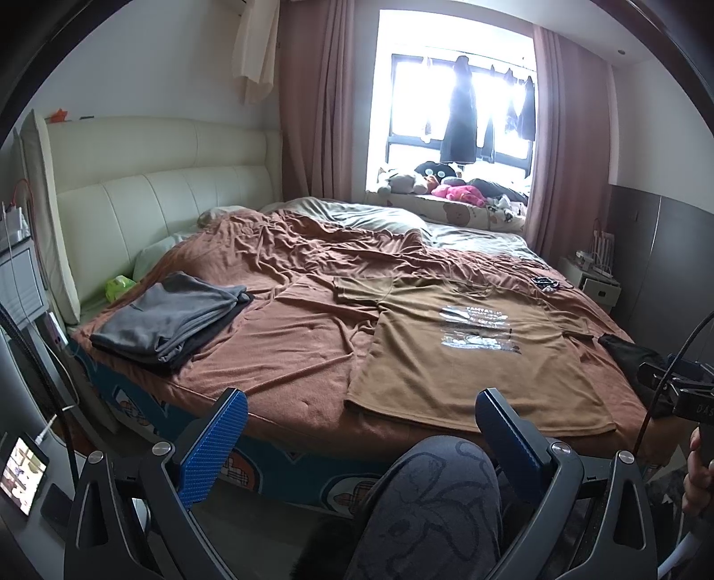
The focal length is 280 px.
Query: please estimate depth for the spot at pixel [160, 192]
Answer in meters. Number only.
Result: 0.795
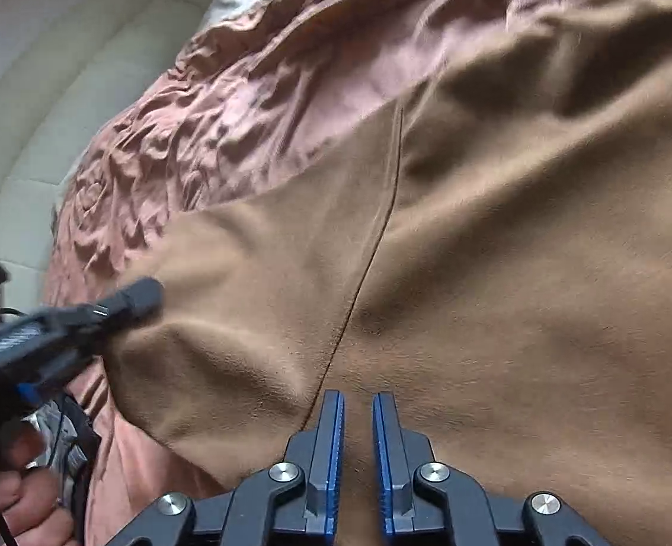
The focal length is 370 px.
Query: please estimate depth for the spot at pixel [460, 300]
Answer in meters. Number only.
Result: 0.116
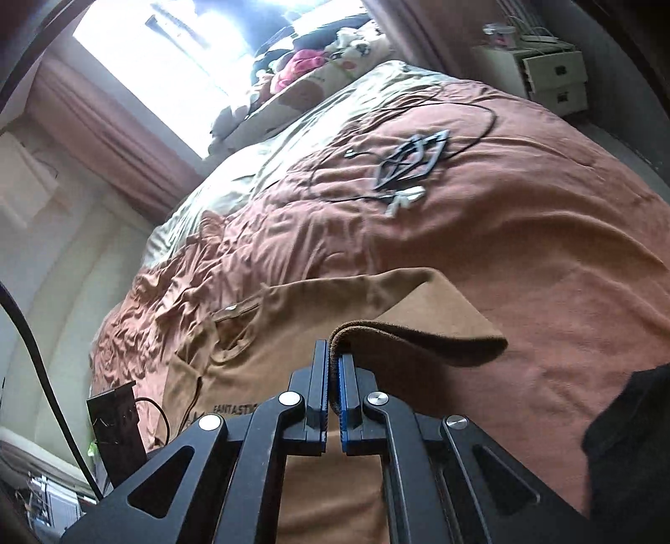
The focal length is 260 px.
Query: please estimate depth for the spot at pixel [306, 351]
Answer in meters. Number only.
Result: 0.264
